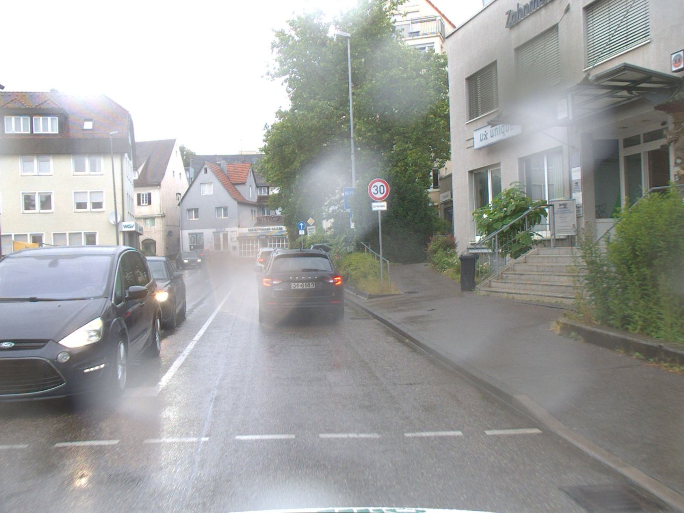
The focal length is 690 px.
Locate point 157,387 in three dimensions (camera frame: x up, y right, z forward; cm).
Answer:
(-146, -216, 811)

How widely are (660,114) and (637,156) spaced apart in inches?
103

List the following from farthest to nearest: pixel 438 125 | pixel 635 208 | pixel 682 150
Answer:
pixel 438 125 > pixel 682 150 > pixel 635 208

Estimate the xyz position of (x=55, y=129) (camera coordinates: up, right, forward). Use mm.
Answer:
(9358, -22243, 53297)

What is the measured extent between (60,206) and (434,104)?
3378cm

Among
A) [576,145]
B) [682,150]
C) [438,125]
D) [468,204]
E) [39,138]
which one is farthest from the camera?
[39,138]

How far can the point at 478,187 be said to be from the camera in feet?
80.0

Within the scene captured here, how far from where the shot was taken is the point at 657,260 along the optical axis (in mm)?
9355

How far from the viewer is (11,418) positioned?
6.38m

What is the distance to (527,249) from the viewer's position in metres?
18.1

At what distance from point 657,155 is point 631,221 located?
983cm

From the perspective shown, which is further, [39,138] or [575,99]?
[39,138]

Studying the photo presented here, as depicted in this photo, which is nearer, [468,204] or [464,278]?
[464,278]

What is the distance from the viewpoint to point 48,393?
21.3ft

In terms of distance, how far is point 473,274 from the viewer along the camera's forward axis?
18641mm

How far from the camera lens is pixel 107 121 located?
2195 inches

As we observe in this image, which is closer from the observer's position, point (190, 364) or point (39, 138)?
point (190, 364)

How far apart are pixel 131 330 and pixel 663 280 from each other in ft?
22.5

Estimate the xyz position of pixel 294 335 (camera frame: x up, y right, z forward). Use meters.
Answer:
(-1.38, -0.87, 12.71)

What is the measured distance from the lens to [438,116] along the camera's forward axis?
31713mm

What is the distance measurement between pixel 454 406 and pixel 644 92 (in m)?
9.93

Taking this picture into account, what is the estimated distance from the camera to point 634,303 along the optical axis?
9572 millimetres

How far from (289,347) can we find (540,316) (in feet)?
14.8
